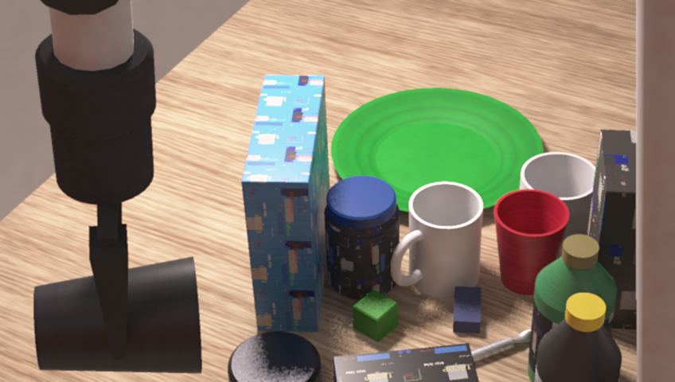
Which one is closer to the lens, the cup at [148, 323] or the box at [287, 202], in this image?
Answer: the cup
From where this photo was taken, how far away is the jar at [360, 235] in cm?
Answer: roughly 113.2 centimeters
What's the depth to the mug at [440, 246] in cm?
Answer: roughly 114.8 centimeters
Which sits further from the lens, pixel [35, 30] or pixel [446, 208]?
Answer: pixel [35, 30]
